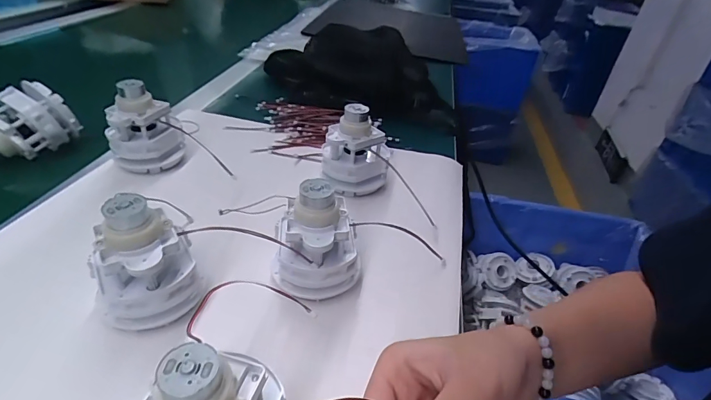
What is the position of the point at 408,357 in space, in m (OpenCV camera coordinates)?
(0.027, 0.080, 0.199)

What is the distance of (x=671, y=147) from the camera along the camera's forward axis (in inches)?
69.93

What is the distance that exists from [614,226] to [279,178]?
2.137 ft

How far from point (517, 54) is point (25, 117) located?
2.042 m

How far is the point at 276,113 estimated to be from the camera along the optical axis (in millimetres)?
535

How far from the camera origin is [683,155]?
5.327ft

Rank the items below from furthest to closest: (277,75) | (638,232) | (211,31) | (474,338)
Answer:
(211,31)
(638,232)
(277,75)
(474,338)

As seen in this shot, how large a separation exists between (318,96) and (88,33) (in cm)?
87.3

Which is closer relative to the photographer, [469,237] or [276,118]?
[276,118]

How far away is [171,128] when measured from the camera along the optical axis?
402 mm

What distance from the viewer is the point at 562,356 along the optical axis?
0.257 meters

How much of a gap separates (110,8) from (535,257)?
115.0 centimetres

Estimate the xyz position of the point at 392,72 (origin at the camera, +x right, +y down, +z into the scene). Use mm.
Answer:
(51, -176, 551)

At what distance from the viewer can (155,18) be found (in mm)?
1053

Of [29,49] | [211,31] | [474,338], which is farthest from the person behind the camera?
[211,31]

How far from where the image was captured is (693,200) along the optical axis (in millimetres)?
1556

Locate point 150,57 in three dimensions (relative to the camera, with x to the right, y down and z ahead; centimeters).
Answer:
(-57.8, -40.3, 113.6)

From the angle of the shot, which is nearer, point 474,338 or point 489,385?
point 489,385

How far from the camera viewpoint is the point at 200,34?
2327mm

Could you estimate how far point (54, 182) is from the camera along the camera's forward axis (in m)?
0.449

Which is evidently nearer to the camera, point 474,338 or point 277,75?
point 474,338

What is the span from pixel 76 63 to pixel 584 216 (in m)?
1.390

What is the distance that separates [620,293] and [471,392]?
0.197m
